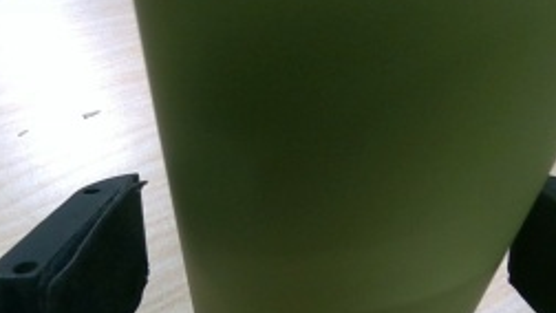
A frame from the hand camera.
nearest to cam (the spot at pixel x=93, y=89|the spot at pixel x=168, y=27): The spot at pixel x=168, y=27.
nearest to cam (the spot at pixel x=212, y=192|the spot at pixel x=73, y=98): The spot at pixel x=212, y=192.
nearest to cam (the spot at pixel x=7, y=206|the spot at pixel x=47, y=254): The spot at pixel x=47, y=254.
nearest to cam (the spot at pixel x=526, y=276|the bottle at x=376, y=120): The bottle at x=376, y=120.
